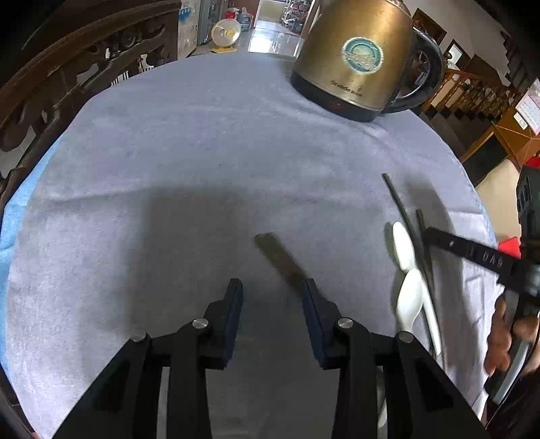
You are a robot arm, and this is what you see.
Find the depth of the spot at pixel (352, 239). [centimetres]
17.2 cm
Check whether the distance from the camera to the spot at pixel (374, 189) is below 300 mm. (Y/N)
Y
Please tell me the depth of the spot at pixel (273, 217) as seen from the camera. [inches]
6.5 in
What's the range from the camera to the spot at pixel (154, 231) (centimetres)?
13.8 cm
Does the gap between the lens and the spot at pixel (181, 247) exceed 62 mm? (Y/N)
Y
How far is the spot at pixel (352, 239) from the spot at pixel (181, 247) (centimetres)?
14.0 cm
